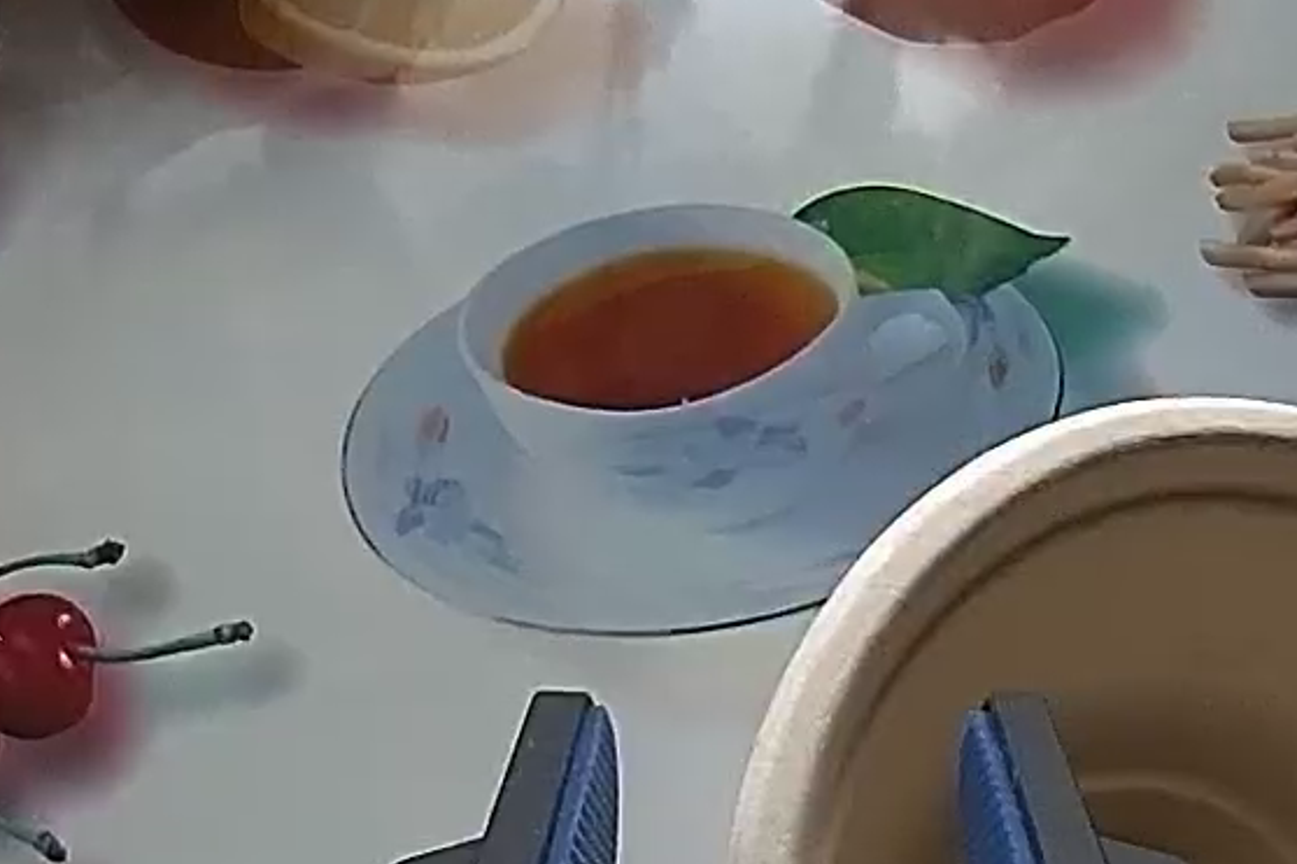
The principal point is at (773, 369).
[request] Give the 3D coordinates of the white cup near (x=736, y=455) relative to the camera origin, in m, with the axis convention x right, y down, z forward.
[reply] [-0.006, 0.010, 0.204]
